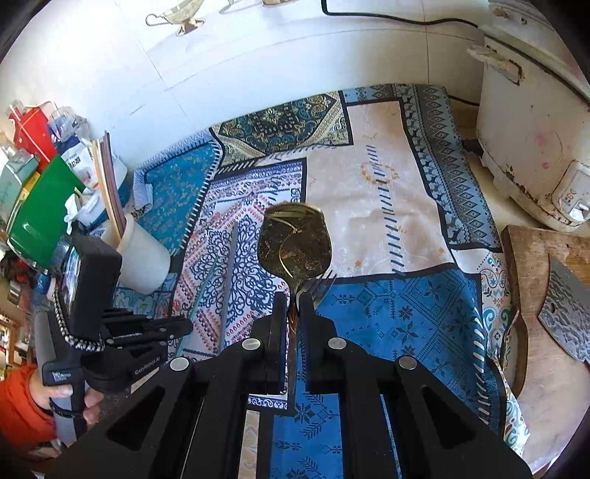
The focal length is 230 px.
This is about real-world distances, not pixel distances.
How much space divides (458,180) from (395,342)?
22.8cm

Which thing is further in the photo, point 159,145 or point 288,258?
point 159,145

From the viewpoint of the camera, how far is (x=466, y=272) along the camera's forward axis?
0.592 feet

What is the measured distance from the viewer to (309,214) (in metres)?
0.123

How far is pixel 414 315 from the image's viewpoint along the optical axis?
18.2 cm

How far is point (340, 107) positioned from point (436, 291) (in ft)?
1.001

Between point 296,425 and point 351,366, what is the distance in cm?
16.0

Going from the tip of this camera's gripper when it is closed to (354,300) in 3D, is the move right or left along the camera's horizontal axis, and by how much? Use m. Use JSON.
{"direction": "right", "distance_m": 0.062}

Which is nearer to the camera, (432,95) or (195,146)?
(432,95)

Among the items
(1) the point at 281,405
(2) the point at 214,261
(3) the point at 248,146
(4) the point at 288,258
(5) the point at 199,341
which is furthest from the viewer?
(3) the point at 248,146

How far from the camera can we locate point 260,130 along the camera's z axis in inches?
14.65

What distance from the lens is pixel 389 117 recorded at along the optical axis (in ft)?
0.972

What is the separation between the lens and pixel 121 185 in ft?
1.425

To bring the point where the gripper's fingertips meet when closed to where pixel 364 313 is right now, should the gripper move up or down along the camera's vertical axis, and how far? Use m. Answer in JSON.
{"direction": "down", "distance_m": 0.029}

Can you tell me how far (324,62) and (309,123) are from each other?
0.114 m

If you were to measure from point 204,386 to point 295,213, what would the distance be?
95mm

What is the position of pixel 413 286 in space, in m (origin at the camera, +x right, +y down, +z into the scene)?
(0.123, 0.041, 0.196)

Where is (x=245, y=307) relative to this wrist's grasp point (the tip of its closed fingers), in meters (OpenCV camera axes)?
(-0.048, 0.034, 0.110)

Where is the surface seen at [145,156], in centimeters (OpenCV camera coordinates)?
(-34.9, -21.3, 44.7)

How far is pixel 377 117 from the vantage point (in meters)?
0.307

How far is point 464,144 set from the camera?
0.745ft

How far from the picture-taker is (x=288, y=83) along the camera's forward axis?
0.301 meters

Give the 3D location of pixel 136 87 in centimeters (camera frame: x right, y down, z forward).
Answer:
(-29.5, -30.2, 28.8)

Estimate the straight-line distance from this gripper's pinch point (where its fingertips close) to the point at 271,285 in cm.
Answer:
11.5

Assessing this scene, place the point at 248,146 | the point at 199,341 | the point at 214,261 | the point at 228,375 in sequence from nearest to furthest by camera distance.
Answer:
the point at 228,375 < the point at 199,341 < the point at 214,261 < the point at 248,146

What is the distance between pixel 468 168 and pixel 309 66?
28.2 cm

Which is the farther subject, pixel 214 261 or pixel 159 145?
pixel 159 145
